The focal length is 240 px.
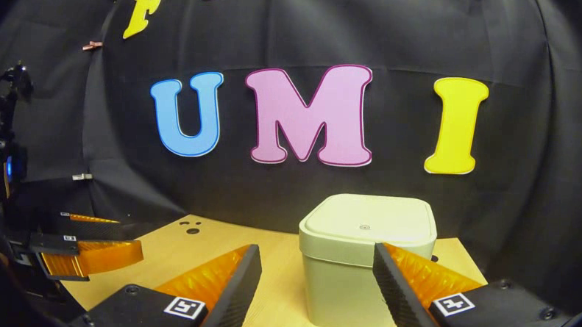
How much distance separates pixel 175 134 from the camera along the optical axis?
744 mm

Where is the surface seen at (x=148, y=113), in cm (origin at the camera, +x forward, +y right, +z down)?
(73.5, -53.1, -19.5)

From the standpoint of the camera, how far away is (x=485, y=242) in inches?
22.51

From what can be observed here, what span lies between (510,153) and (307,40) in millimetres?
698

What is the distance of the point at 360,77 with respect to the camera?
0.545 metres

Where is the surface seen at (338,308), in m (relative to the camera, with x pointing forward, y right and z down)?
(0.324, 0.072, 0.284)

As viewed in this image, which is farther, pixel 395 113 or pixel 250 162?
pixel 250 162

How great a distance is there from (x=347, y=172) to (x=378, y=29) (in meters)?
0.455

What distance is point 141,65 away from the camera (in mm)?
678

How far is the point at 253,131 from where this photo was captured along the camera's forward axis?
0.690 metres

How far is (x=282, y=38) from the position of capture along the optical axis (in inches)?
22.69

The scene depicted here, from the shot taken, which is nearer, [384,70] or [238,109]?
[384,70]

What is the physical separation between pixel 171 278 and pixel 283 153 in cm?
53.6

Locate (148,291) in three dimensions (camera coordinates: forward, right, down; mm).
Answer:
(71, -61, 62)

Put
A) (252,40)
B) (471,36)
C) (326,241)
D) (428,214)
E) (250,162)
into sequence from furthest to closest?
1. (250,162)
2. (252,40)
3. (471,36)
4. (428,214)
5. (326,241)

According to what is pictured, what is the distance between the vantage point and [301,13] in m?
0.538

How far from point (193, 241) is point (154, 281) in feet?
0.872

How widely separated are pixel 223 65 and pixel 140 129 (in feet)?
1.443

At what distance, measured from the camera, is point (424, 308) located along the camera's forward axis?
66 millimetres

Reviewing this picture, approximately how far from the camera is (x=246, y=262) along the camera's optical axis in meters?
0.122

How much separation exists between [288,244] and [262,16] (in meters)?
0.818

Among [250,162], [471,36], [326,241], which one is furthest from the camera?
[250,162]
